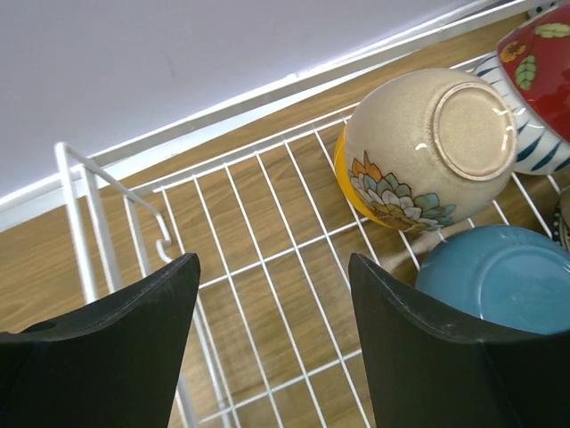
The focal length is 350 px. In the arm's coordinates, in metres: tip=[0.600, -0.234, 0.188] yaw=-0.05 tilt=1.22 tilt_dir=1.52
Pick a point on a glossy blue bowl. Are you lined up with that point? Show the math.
Glossy blue bowl: pixel (499, 277)
Going straight down, the gripper lands at: (282, 302)
Error right in the picture: about 0.136 m
Error up in the picture: about 0.004 m
Picture right, in the arm's axes = (cos(yaw), sin(yaw)) = (cos(-0.05), sin(-0.05)) = (0.999, -0.050)
Picture up, in the arm's axes = (-sin(yaw), cos(yaw)) = (0.050, 0.999)
Move = error right * picture right + error up * picture up = 0.136 * (0.999, -0.050) + 0.004 * (0.050, 0.999) = (0.136, -0.003) m
New position = tip + move = (0.600, -0.234) + (0.136, -0.003) = (0.736, -0.237) m
Distance to move = sqrt(0.136^2 + (-0.003)^2) = 0.136 m
Lined up (within 0.02 m)? 0.136 >= 0.02, so no
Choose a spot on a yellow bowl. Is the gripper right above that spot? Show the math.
Yellow bowl: pixel (346, 178)
Going straight down, the gripper lands at: (282, 302)
Error right in the picture: about 0.049 m
Error up in the picture: about 0.081 m
Picture right, in the arm's axes = (cos(yaw), sin(yaw)) = (cos(-0.05), sin(-0.05)) = (0.999, -0.050)
Picture up, in the arm's axes = (-sin(yaw), cos(yaw)) = (0.050, 0.999)
Move = error right * picture right + error up * picture up = 0.049 * (0.999, -0.050) + 0.081 * (0.050, 0.999) = (0.053, 0.078) m
New position = tip + move = (0.600, -0.234) + (0.053, 0.078) = (0.653, -0.156) m
Distance to move = sqrt(0.053^2 + 0.078^2) = 0.094 m
Lined up (within 0.02 m)? 0.094 >= 0.02, so no
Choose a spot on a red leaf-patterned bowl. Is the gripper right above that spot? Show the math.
Red leaf-patterned bowl: pixel (539, 53)
Going straight down, the gripper lands at: (282, 302)
Error right in the picture: about 0.174 m
Error up in the picture: about 0.147 m
Picture right, in the arm's axes = (cos(yaw), sin(yaw)) = (cos(-0.05), sin(-0.05)) = (0.999, -0.050)
Picture up, in the arm's axes = (-sin(yaw), cos(yaw)) = (0.050, 0.999)
Move = error right * picture right + error up * picture up = 0.174 * (0.999, -0.050) + 0.147 * (0.050, 0.999) = (0.181, 0.138) m
New position = tip + move = (0.600, -0.234) + (0.181, 0.138) = (0.781, -0.096) m
Distance to move = sqrt(0.181^2 + 0.138^2) = 0.228 m
Lined up (within 0.02 m)? 0.228 >= 0.02, so no
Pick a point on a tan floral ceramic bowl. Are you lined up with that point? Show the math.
Tan floral ceramic bowl: pixel (427, 144)
Going straight down, the gripper lands at: (282, 302)
Error right in the picture: about 0.086 m
Error up in the picture: about 0.073 m
Picture right, in the arm's axes = (cos(yaw), sin(yaw)) = (cos(-0.05), sin(-0.05)) = (0.999, -0.050)
Picture up, in the arm's axes = (-sin(yaw), cos(yaw)) = (0.050, 0.999)
Move = error right * picture right + error up * picture up = 0.086 * (0.999, -0.050) + 0.073 * (0.050, 0.999) = (0.090, 0.069) m
New position = tip + move = (0.600, -0.234) + (0.090, 0.069) = (0.690, -0.165) m
Distance to move = sqrt(0.090^2 + 0.069^2) = 0.113 m
Lined up (within 0.02 m)? 0.113 >= 0.02, so no
